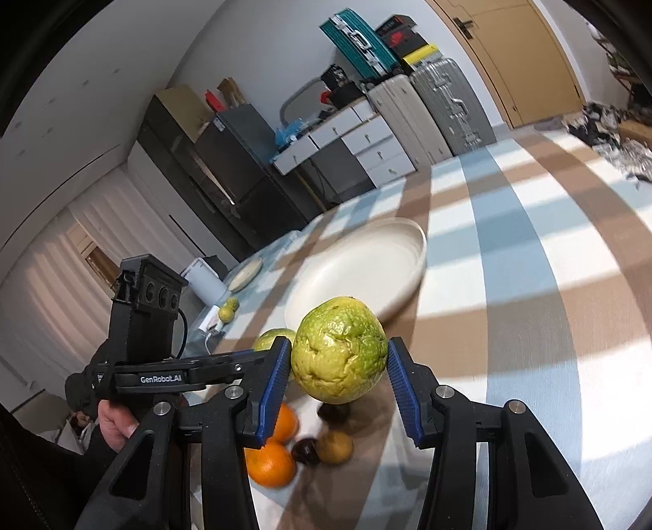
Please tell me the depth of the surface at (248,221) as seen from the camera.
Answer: approximately 2.58 m
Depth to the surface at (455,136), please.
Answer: approximately 1.37 m
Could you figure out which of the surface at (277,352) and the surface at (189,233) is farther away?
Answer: the surface at (189,233)
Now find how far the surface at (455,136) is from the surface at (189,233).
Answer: approximately 3.25 m
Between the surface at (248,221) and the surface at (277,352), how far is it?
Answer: approximately 2.65 m
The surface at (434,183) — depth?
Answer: approximately 0.42 m
